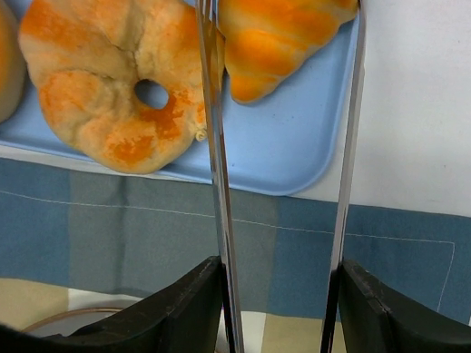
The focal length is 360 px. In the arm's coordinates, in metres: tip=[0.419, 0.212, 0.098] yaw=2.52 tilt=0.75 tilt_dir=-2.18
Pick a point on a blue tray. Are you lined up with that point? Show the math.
Blue tray: pixel (280, 138)
Going straight down, the gripper lands at: (283, 232)
Offset right in the picture ≈ -0.001 m
Offset up in the picture ≈ 0.062 m
Picture right, in the arm's axes = (cos(yaw), sin(yaw)) = (cos(2.52), sin(2.52)) = (-0.813, 0.582)
Picture up, in the arm's axes = (-sin(yaw), cos(yaw)) = (-0.582, -0.813)
Move = offset right × picture right + offset up × picture up = -0.001 × (-0.813, 0.582) + 0.062 × (-0.582, -0.813) = (-0.035, -0.051) m
Goal = tip + move = (0.419, 0.212) + (-0.035, -0.051) = (0.384, 0.161) m
Distance to move = √((-0.035)² + (-0.051)²) = 0.062 m
Lined up (within 0.02 m)? 0.062 ≥ 0.02, so no
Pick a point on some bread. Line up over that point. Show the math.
Bread: pixel (8, 65)
Going straight down, the gripper lands at: (283, 232)
Offset right in the picture ≈ -0.159 m
Offset up in the picture ≈ 0.104 m
Picture right, in the arm's axes = (cos(yaw), sin(yaw)) = (cos(2.52), sin(2.52)) = (-0.813, 0.582)
Picture up, in the arm's axes = (-sin(yaw), cos(yaw)) = (-0.582, -0.813)
Move = offset right × picture right + offset up × picture up = -0.159 × (-0.813, 0.582) + 0.104 × (-0.582, -0.813) = (0.069, -0.177) m
Goal = tip + move = (0.419, 0.212) + (0.069, -0.177) = (0.488, 0.035) m
Distance to move = √(0.069² + (-0.177)²) = 0.190 m
Already lined up (within 0.02 m)? 0.190 ≥ 0.02, so no
